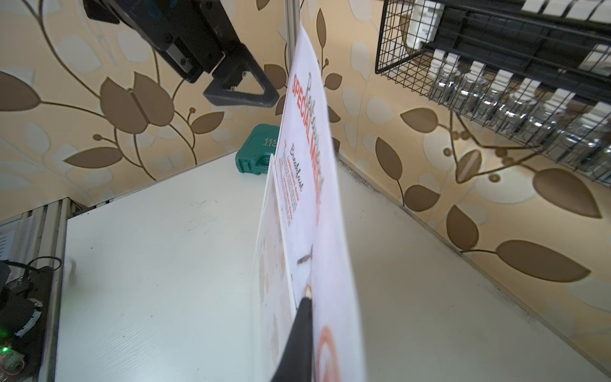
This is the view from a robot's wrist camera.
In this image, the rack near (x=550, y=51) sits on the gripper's right.
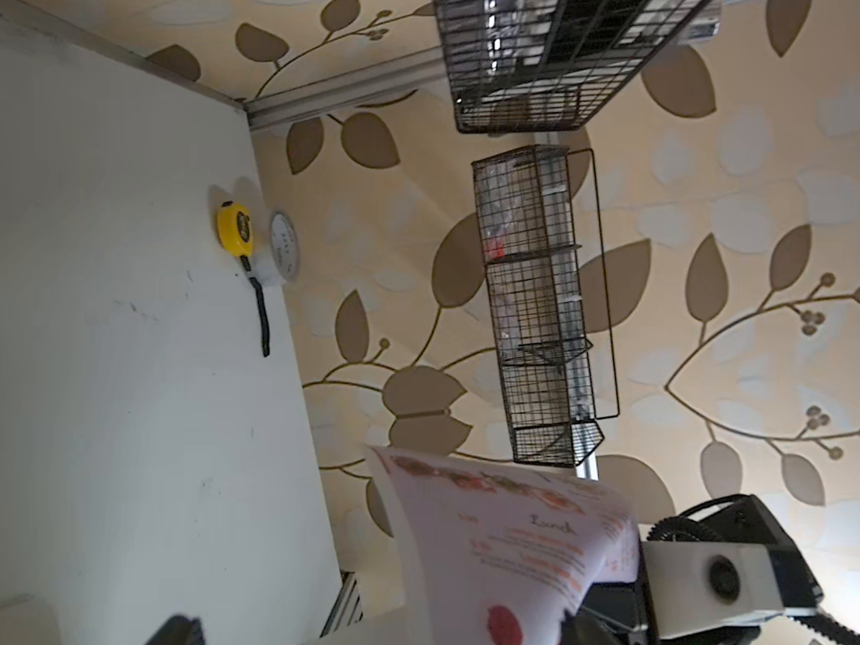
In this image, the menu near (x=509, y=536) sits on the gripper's right.
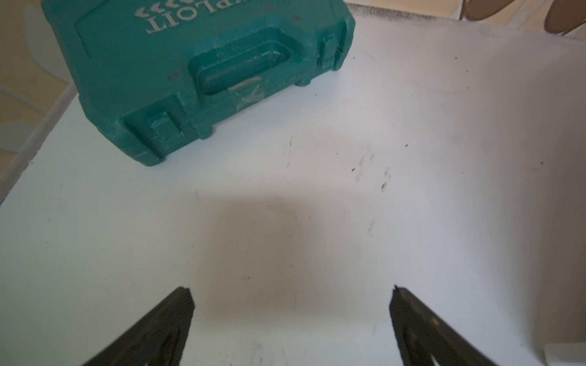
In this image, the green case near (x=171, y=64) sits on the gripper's left.
